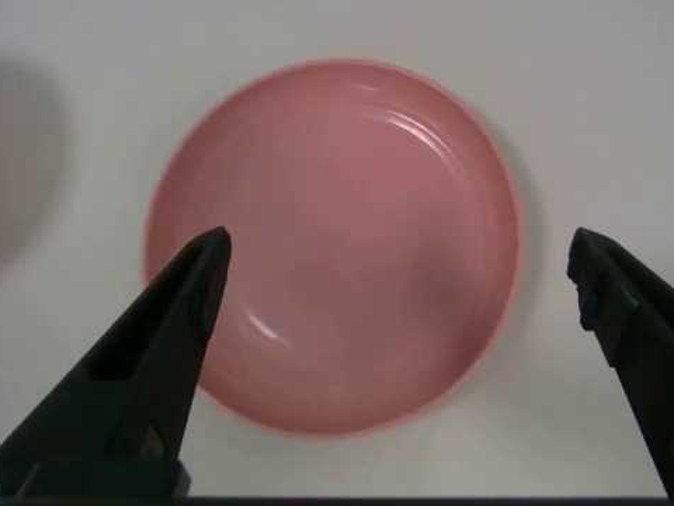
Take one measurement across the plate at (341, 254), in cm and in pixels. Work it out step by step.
Physical size ≈ 17.2 cm
Opposite edges: (250, 83), (423, 408)
Size in the image = √((423 − 250)² + (408 − 83)²) = 368 px
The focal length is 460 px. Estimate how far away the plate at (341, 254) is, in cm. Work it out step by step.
Depth = focal length × physical size / size in the image = 460 × 17.2 / 368 = 21.5 cm
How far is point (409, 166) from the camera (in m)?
0.215
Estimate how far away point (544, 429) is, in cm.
19.2
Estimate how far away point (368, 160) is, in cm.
22.1
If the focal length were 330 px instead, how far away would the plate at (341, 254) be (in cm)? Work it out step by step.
Depth = focal length × physical size / size in the image = 330 × 17.2 / 368 = 15.4 cm
